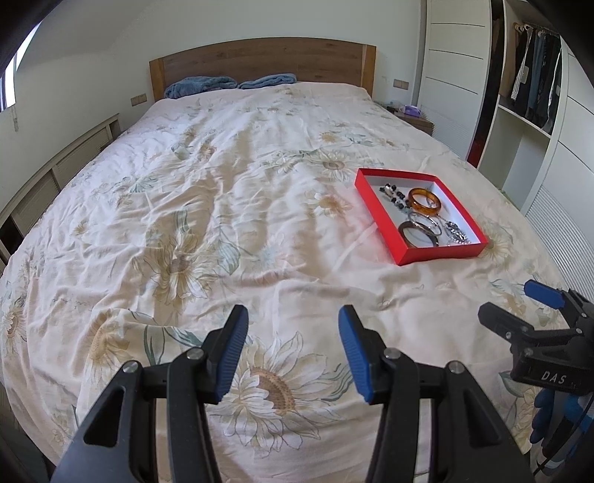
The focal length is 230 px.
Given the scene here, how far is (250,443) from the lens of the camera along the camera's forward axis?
146 mm

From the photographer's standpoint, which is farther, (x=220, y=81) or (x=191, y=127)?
(x=220, y=81)

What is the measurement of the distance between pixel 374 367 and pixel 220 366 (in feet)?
0.183

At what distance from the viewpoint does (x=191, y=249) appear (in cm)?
31.6

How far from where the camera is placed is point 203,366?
7.1 cm

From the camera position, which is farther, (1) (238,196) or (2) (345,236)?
(1) (238,196)

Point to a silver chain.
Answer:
(457, 232)

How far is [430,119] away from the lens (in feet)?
4.971

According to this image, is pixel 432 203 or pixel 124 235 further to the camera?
pixel 432 203

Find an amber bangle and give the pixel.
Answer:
[425, 201]

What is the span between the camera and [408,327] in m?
0.233

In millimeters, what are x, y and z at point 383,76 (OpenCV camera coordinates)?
(805, -1564, 1497)

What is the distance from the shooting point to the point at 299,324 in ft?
0.741

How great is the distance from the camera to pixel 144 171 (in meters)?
0.513

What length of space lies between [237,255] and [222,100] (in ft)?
3.993

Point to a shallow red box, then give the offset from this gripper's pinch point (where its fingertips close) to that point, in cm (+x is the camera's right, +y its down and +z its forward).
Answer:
[379,223], offset (13.3, -7.7, 20.6)

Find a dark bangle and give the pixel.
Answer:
[419,234]

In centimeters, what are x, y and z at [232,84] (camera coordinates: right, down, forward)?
(-42.4, -115.2, 123.8)

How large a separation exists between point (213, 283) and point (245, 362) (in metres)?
0.119

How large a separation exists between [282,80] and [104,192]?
4.190 ft

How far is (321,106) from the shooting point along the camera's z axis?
1013mm
